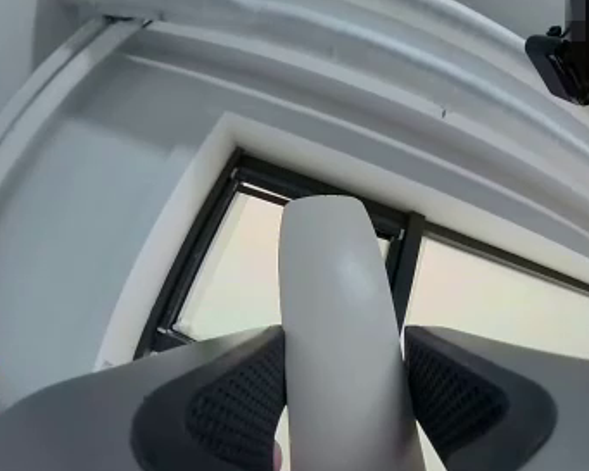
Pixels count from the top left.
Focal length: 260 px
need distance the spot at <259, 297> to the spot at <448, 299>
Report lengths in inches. about 34.4 inches
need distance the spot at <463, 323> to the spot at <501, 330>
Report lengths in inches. about 9.7 inches
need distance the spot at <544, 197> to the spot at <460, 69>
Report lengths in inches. about 31.2 inches
